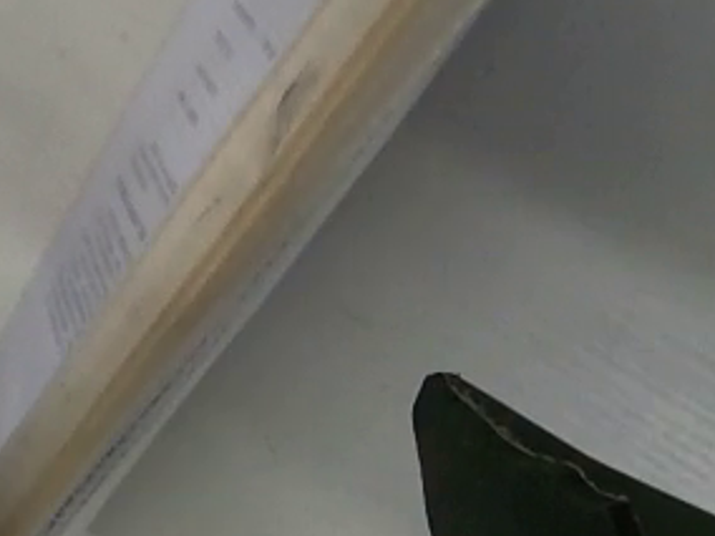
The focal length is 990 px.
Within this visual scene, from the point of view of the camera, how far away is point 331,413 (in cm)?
31.0

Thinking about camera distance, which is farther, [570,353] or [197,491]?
[197,491]

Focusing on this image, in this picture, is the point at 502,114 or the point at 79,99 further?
the point at 79,99

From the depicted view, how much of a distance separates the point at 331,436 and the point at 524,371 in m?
0.067

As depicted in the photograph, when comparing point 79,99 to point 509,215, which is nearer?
point 509,215

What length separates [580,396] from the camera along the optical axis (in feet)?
0.897

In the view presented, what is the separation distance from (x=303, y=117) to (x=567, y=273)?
0.151 meters

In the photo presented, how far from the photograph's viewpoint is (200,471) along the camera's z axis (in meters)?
0.338

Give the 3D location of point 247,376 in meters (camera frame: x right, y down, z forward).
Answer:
(-0.037, 0.036, 0.324)

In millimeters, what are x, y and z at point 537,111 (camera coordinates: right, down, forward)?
(46, -41, 272)

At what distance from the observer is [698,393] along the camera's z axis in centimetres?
25.9

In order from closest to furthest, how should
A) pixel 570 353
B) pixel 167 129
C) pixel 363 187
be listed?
1. pixel 570 353
2. pixel 363 187
3. pixel 167 129

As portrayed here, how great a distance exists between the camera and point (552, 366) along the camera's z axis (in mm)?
276

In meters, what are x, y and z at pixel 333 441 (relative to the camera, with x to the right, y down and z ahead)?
(-0.008, 0.054, 0.311)

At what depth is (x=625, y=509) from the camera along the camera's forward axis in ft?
0.317

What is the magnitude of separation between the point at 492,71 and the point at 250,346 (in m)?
0.115

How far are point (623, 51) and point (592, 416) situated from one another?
0.094m

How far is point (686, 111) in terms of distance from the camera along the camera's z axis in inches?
10.06

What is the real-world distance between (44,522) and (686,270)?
0.560ft

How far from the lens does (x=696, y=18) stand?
0.829 ft

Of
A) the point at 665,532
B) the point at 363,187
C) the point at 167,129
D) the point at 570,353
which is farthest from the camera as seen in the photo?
the point at 167,129

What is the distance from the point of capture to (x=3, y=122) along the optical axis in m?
0.369
